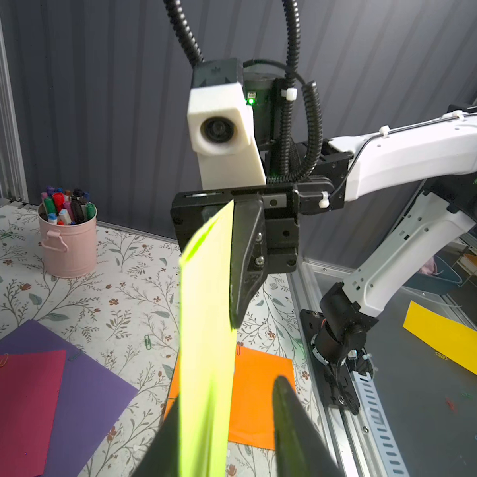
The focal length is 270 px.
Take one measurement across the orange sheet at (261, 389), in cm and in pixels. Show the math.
Real size ≈ 14.3 cm
Endpoints: (250, 444), (269, 354)
Size in pixels = √((269 - 250)² + (444 - 354)²) = 92 px
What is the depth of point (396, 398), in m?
0.509
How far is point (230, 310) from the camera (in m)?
0.146
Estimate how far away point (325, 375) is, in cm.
50.0
